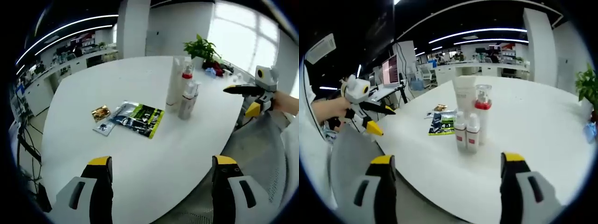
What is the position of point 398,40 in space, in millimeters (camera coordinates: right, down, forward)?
(-2329, -3416, 3293)

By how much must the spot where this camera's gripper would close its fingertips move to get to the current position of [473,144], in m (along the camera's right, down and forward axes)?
(0.051, 0.025, 0.095)

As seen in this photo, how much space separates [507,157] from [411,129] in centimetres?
37.9

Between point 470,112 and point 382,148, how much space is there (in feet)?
1.14

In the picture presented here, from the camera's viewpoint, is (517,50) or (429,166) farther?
(517,50)

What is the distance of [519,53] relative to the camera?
3336 mm

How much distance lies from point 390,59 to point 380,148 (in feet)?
2.15

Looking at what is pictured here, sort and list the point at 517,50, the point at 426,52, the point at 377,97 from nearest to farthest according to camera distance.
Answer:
the point at 377,97, the point at 517,50, the point at 426,52

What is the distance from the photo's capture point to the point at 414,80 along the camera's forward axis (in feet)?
12.15

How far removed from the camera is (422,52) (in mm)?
4768

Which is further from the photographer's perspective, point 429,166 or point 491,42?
point 491,42

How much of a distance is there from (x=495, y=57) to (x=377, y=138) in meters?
3.68

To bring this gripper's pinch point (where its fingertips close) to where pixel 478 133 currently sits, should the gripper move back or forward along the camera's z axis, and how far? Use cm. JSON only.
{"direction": "forward", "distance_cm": 8.1}

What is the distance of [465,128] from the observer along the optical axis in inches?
8.58

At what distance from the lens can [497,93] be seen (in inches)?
22.33

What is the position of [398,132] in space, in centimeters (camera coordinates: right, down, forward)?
(-21.4, 9.2, 37.9)

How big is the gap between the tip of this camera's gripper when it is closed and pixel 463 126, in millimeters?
93

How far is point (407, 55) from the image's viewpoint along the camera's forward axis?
377.3cm

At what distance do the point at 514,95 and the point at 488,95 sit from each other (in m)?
0.44

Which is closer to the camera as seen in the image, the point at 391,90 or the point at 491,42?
the point at 391,90

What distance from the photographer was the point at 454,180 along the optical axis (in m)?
0.18

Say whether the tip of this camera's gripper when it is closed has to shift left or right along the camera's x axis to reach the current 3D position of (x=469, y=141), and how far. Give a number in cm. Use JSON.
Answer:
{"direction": "right", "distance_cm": 4.1}

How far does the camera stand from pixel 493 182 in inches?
6.18

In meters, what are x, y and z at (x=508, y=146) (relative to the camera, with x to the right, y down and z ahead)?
(0.176, 0.101, 0.233)

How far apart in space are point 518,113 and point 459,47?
553.9cm

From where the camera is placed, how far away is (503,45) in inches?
146.31

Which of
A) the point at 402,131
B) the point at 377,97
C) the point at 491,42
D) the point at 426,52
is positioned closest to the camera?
the point at 402,131
